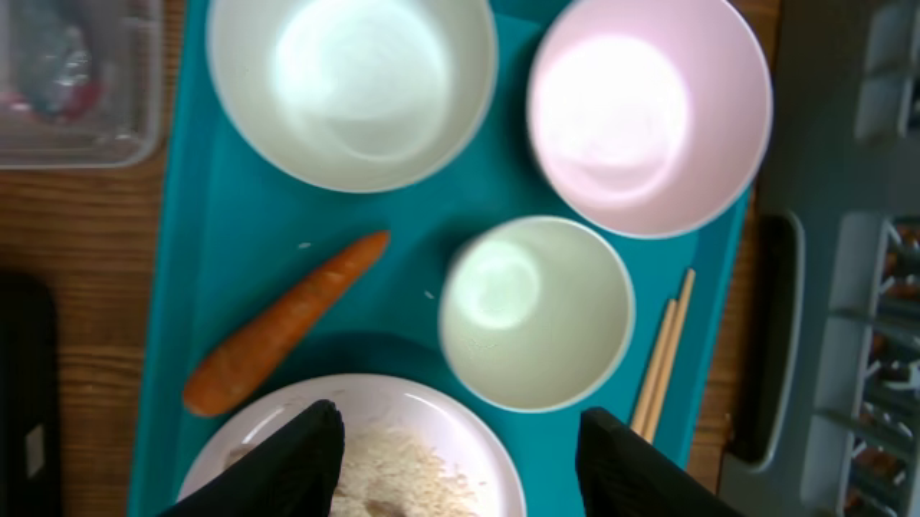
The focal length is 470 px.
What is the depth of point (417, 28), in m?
0.222
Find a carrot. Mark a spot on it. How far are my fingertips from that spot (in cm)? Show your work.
Where the fingertips would meet: pixel (456, 424), depth: about 9.5 cm
Carrot: pixel (240, 364), depth: about 22.4 cm
Forward = object depth - fingertip depth = 22.4 - 9.5 = 12.9 cm
Right of the fingertips: about -10.5 cm
Down from the fingertips: about 1.7 cm
Total distance = sqrt(forward^2 + right^2 + down^2) = sqrt(12.9^2 + (-10.5)^2 + 1.7^2) = 16.7 cm
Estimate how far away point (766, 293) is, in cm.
28.9
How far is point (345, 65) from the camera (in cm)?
22.4
